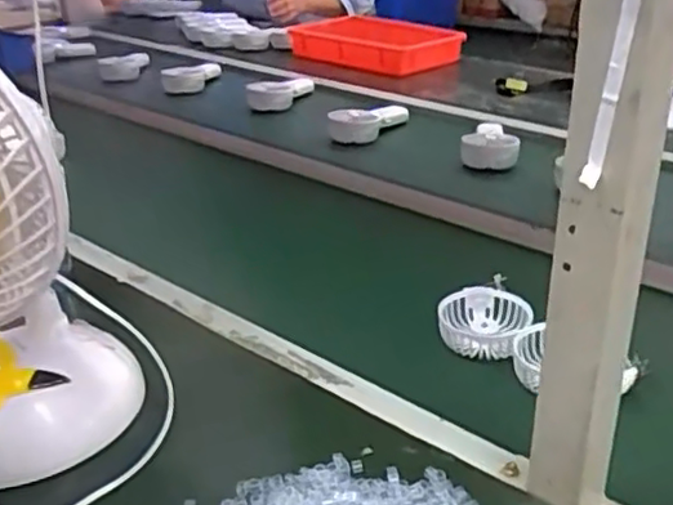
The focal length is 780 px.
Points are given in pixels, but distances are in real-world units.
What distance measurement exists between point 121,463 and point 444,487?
0.796ft

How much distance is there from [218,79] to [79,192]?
49.5 centimetres

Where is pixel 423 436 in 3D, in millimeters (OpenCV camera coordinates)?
(68, 142, 602)

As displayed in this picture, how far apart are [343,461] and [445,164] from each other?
74.6 cm

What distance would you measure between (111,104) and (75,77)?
33.5 centimetres

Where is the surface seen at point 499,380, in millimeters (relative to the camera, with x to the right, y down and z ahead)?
(152, 119, 721)

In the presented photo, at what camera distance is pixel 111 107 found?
1.48 meters

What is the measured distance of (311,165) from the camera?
117.7 cm

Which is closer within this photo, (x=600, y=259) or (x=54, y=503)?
(x=600, y=259)

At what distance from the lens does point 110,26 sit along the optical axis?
2267 millimetres

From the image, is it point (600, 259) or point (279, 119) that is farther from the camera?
point (279, 119)

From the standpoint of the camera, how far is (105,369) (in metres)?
0.63

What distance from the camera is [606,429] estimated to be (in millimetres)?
507

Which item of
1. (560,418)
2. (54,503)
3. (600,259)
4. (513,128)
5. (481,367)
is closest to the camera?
(600,259)

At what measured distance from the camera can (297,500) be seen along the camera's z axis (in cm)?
52.9

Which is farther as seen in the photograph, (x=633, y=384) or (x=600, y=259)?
(x=633, y=384)

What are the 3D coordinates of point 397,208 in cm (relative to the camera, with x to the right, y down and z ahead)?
(8.3, -6.0, 105.2)

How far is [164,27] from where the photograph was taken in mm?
2183

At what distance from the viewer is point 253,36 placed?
1944 millimetres

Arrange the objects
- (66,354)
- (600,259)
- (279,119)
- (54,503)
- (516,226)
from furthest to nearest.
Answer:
(279,119), (516,226), (66,354), (54,503), (600,259)

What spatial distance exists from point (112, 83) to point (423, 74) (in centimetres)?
66.9

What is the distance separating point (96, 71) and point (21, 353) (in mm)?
1218

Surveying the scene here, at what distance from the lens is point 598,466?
1.719ft
